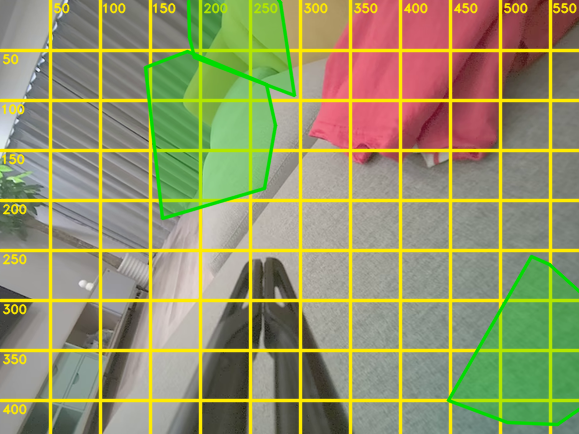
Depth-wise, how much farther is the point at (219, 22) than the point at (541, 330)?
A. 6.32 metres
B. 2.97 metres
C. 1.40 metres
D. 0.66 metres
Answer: B
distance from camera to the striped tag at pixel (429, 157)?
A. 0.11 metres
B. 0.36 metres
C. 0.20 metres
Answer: C
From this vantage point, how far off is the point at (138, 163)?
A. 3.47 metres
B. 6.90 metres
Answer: A
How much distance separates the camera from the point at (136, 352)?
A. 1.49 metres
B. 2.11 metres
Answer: B
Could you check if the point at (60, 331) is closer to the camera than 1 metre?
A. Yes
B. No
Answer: B
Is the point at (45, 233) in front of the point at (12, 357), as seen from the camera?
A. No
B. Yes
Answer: A
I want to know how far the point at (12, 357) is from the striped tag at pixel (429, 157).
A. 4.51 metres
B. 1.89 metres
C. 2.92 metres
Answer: C
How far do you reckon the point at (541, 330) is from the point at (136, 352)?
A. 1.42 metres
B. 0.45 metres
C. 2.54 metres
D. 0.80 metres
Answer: C
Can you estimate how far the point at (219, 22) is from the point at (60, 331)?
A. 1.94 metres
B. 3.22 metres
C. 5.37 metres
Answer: B
